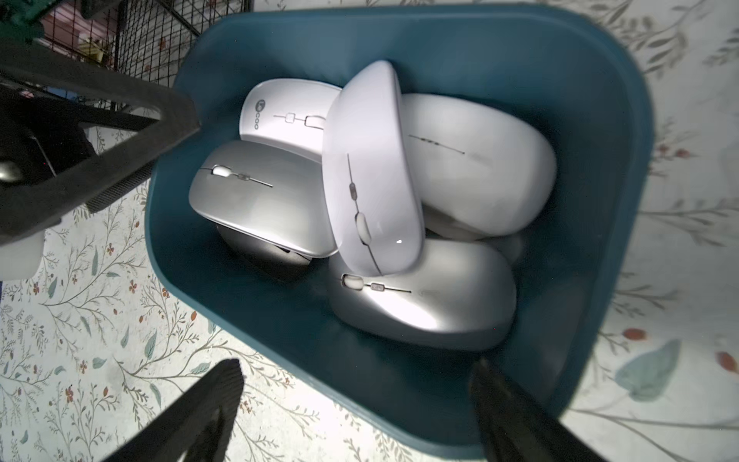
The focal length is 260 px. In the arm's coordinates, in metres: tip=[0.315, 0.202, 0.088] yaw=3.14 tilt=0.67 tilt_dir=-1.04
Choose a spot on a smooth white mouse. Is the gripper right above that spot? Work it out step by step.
Smooth white mouse: pixel (375, 217)
Going straight down, the gripper lands at: (396, 332)
Gap right in the picture ≈ -0.004 m
Gap up in the picture ≈ 0.058 m
Picture right, in the arm's axes = (cos(yaw), sin(yaw)) = (cos(3.14), sin(3.14)) = (-1.000, 0.002)
Picture up, in the arm's axes = (-sin(yaw), cos(yaw)) = (-0.002, -1.000)
Move = gap right * picture right + gap up * picture up = -0.004 * (-1.000, 0.002) + 0.058 * (-0.002, -1.000) = (0.004, -0.058) m
Target = tip + move = (0.315, 0.202) + (0.004, -0.058) = (0.319, 0.144) m
Length of the move = sqrt(0.004^2 + (-0.058)^2) = 0.058 m
Lined up (within 0.02 m)? 0.058 >= 0.02, so no
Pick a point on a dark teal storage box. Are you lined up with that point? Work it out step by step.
Dark teal storage box: pixel (527, 60)
Going straight down, the gripper lands at: (396, 332)
Gap right in the picture ≈ 0.064 m
Gap up in the picture ≈ 0.117 m
Picture right, in the arm's axes = (cos(yaw), sin(yaw)) = (cos(3.14), sin(3.14)) = (-1.000, 0.002)
Picture up, in the arm's axes = (-sin(yaw), cos(yaw)) = (-0.002, -1.000)
Move = gap right * picture right + gap up * picture up = 0.064 * (-1.000, 0.002) + 0.117 * (-0.002, -1.000) = (-0.064, -0.117) m
Target = tip + move = (0.315, 0.202) + (-0.064, -0.117) = (0.251, 0.085) m
Length of the move = sqrt((-0.064)^2 + (-0.117)^2) = 0.133 m
Lined up (within 0.02 m)? 0.133 >= 0.02, so no
